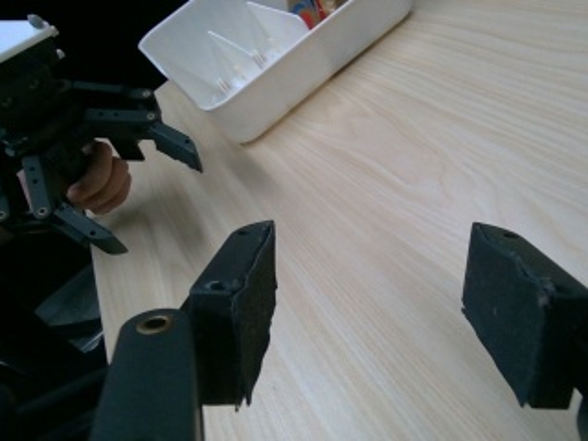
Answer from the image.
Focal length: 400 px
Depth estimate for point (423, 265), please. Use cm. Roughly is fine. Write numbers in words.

twenty centimetres

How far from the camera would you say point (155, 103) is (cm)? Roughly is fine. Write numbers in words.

thirty centimetres

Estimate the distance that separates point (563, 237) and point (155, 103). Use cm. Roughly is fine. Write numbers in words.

twenty-seven centimetres

